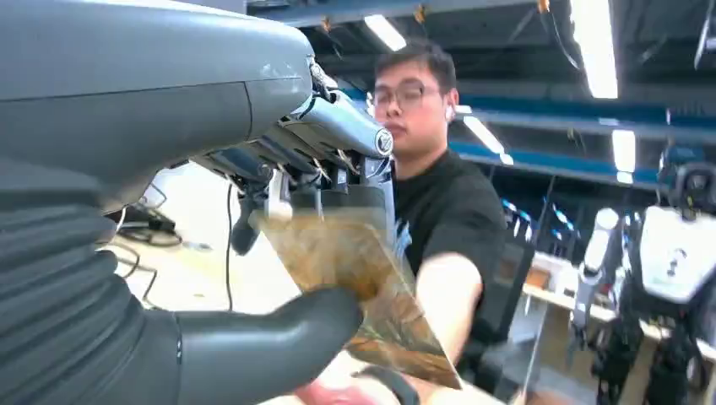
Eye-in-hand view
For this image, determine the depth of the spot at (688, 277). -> ~1.3 meters
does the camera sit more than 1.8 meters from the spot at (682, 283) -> Nope
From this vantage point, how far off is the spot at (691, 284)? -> ~1.3 meters
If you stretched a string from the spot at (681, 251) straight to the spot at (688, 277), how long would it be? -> ~0.1 meters
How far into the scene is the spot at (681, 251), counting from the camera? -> ~1.3 meters
